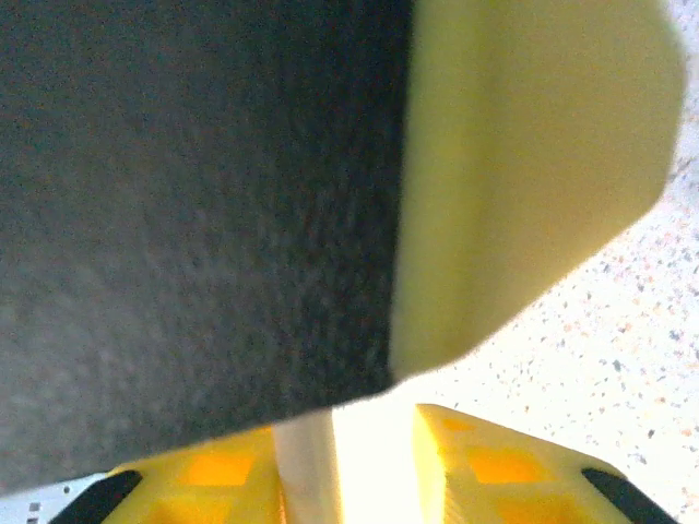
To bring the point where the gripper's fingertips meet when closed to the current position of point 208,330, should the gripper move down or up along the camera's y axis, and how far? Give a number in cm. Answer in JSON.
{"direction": "up", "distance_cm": 3.0}

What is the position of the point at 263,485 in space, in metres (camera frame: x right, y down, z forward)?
(-0.012, 0.031, 0.061)

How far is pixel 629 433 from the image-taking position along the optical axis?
0.183 meters

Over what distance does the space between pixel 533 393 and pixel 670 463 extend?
2.46 inches

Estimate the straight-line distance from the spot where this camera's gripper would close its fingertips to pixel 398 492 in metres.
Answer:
0.230

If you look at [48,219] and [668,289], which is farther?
[668,289]

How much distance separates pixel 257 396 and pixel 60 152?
0.073ft

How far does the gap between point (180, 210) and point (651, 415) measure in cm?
21.3

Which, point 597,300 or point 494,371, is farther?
point 494,371

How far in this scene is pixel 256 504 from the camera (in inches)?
2.22

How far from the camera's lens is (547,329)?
221mm

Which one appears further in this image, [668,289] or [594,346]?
[594,346]

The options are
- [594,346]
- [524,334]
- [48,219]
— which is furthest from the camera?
[524,334]

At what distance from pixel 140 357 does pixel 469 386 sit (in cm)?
24.8

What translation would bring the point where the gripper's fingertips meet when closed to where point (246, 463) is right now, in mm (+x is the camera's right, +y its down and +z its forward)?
(-18, -3, -26)

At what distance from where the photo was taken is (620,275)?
0.196m

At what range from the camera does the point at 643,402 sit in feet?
0.593

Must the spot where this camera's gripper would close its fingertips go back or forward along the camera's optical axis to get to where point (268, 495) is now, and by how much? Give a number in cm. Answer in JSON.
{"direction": "back", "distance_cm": 3.2}

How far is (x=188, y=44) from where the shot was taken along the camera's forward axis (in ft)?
0.089

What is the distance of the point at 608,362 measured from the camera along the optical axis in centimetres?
19.4

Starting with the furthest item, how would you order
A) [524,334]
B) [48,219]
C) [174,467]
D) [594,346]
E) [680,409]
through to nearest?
[524,334]
[594,346]
[680,409]
[174,467]
[48,219]

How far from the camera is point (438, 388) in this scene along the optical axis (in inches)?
10.78

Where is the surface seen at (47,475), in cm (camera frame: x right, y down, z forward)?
(-2.4, 1.7, 3.4)

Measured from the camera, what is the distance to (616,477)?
6.0cm

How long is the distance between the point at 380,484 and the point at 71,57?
1.069 feet

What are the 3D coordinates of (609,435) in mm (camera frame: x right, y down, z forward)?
(116, 75, 189)

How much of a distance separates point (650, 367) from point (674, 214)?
0.218ft
